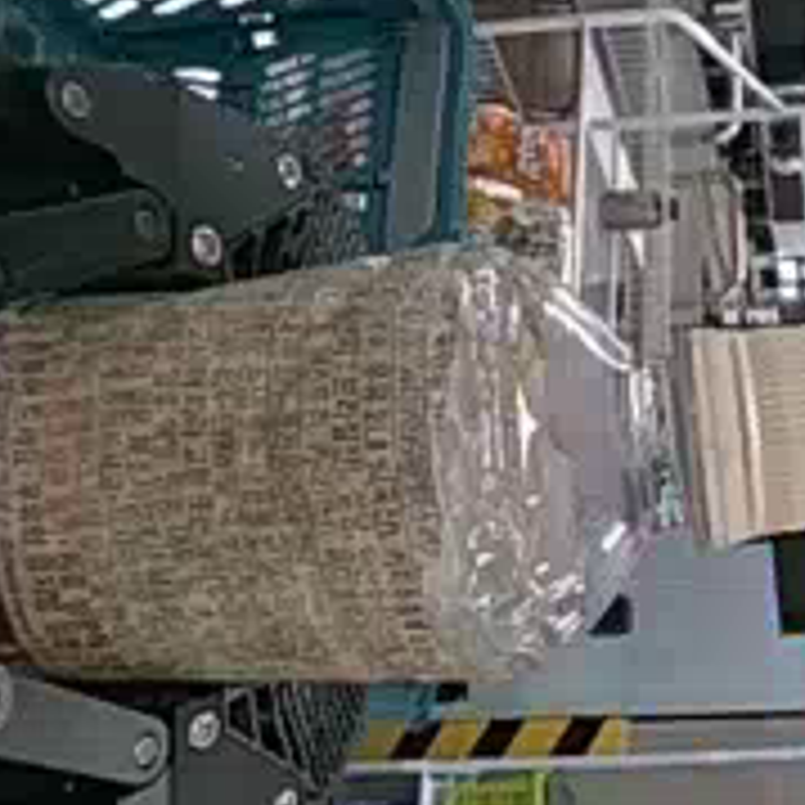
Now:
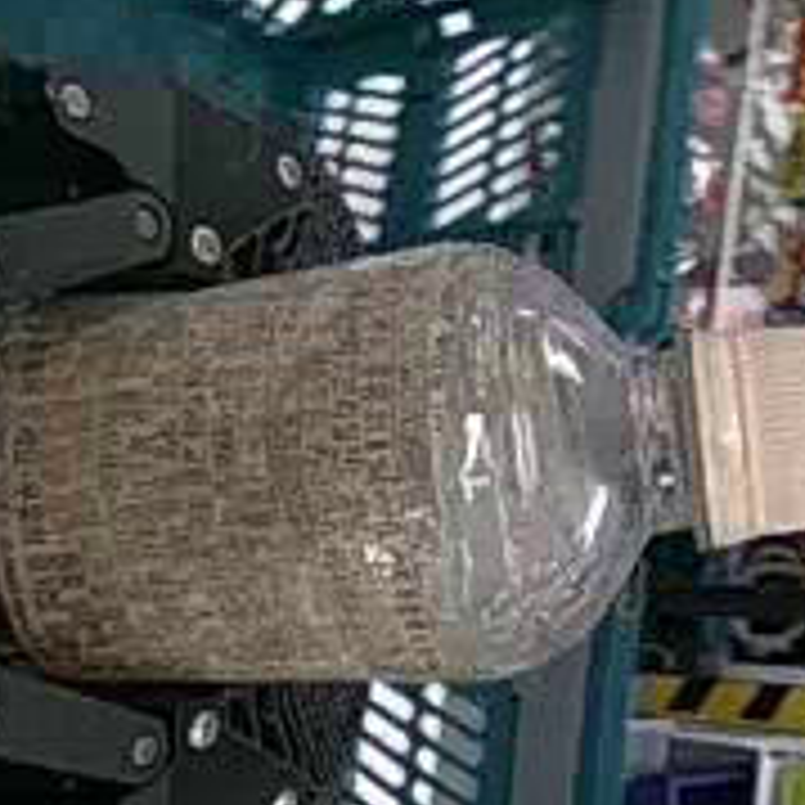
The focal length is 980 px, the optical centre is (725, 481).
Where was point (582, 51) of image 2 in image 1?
[386, 77]
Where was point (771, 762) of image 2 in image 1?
[432, 784]
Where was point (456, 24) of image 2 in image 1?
[265, 39]
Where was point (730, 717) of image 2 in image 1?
[382, 757]
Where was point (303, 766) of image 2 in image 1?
on the gripper
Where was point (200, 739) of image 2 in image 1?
on the gripper
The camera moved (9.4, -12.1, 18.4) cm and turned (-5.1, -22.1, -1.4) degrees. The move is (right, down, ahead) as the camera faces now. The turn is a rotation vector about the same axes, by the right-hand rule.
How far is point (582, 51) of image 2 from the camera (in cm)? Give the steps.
Match in image 1: (386, 77)
Lens distortion: small
Without the rotation = (386, 77) rotated by (5.1, 22.1, 1.4) degrees = (782, -8)
Disparity in x = 782 - 582 = 200 px
Pixels from centre = 782 - 725 = 57 px
Depth = (focal length · move right - pixels from centre · move ahead) / disparity = (980 · 9.4 - 57 · 18.4) / 200 = (9212 - 1048.8) / 200 = 8163.2 / 200 = 40.8 cm
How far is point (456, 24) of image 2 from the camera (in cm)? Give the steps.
Match in image 1: (265, 39)
Lens distortion: small
Without the rotation = (265, 39) rotated by (5.1, 22.1, 1.4) degrees = (674, -29)
Disparity in x = 674 - 456 = 218 px
Pixels from centre = 674 - 725 = -51 px
Depth = (focal length · move right - pixels from centre · move ahead) / disparity = (980 · 9.4 - (-51) · 18.4) / 218 = (9212 - (-938.4)) / 218 = 10150.4 / 218 = 46.6 cm
